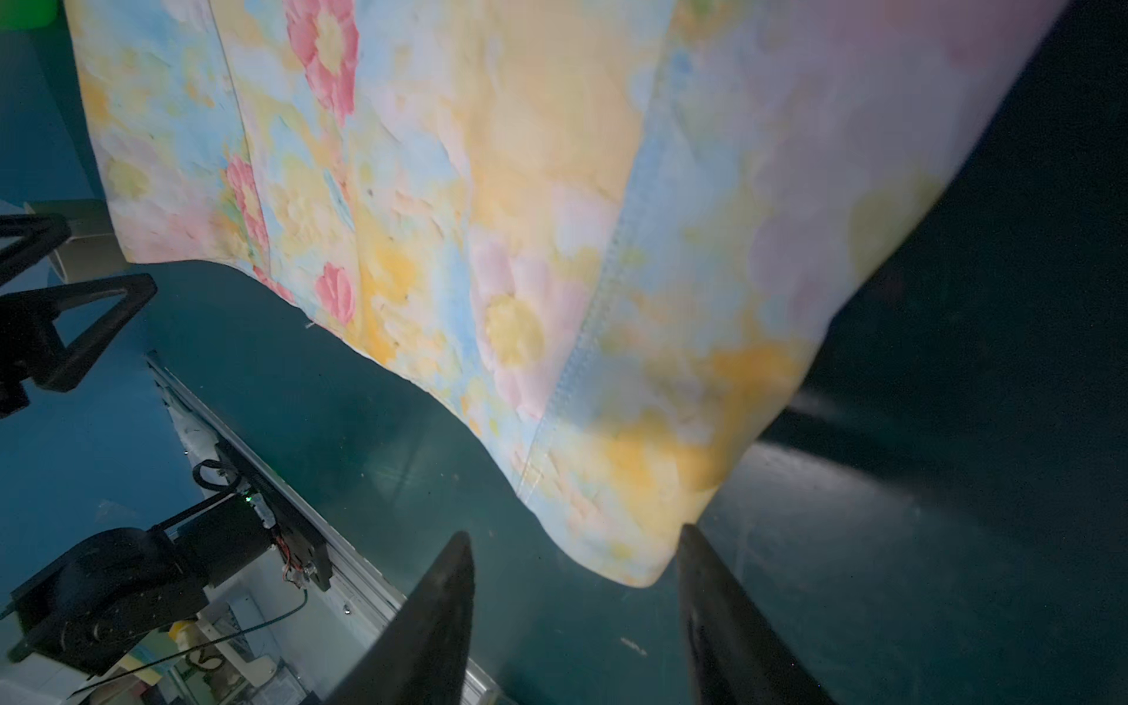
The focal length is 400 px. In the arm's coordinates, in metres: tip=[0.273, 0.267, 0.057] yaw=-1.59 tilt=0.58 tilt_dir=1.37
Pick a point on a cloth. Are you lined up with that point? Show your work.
Cloth: pixel (581, 204)
Spot straight below the gripper: (603, 493)
Offset right in the picture ~ -0.005 m
Offset up in the picture ~ 0.074 m
Picture right, in the arm's axes = (cos(yaw), sin(yaw)) = (cos(-1.59), sin(-1.59)) = (-0.019, -1.000)
Picture up, in the arm's axes = (-sin(yaw), cos(yaw)) = (1.000, -0.019)
Move = offset right * picture right + offset up * picture up = -0.005 * (-0.019, -1.000) + 0.074 * (1.000, -0.019) = (0.074, 0.004) m
New position = tip + move = (0.273, 0.267) + (0.074, 0.004) = (0.347, 0.271) m
Length of the move = sqrt(0.074**2 + 0.004**2) = 0.074 m
Lined up (within 0.02 m)? 0.074 >= 0.02, so no
